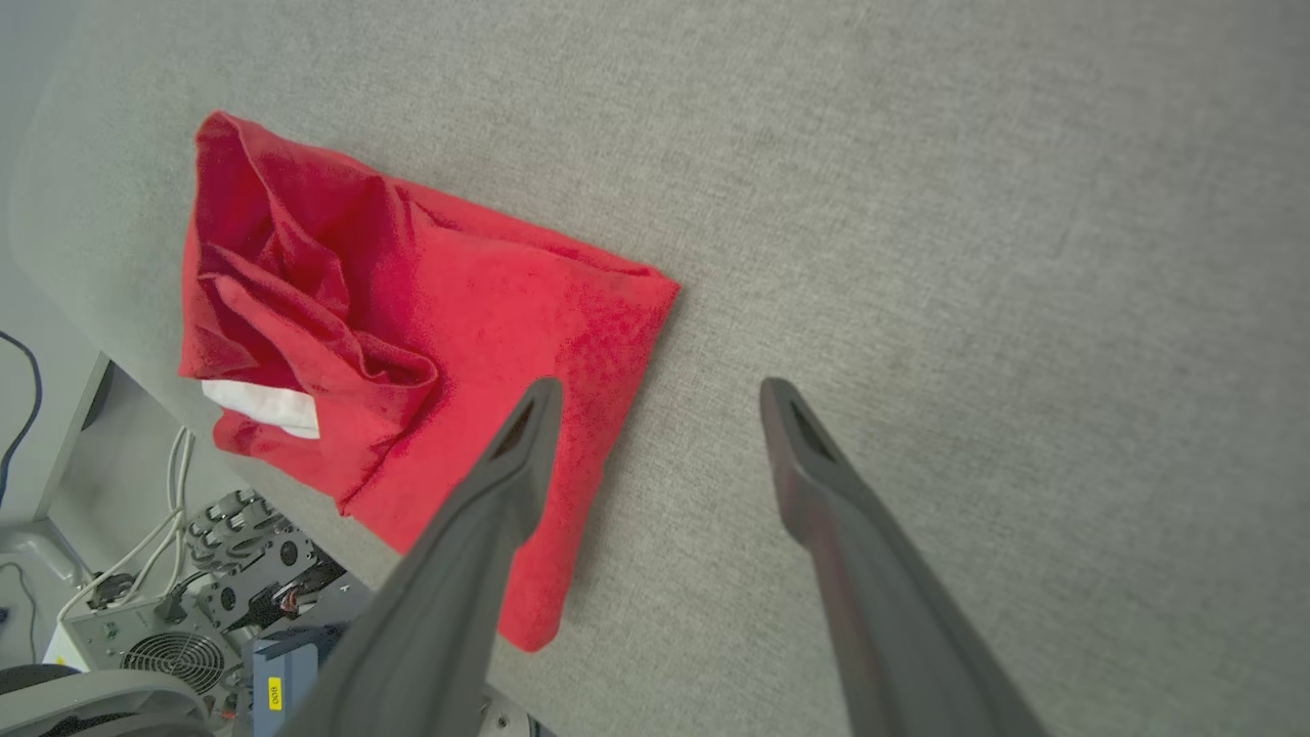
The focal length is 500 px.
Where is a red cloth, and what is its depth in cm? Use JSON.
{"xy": [389, 300], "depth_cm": 21.2}
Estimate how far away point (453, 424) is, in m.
0.197
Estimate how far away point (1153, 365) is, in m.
0.149
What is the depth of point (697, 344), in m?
0.188
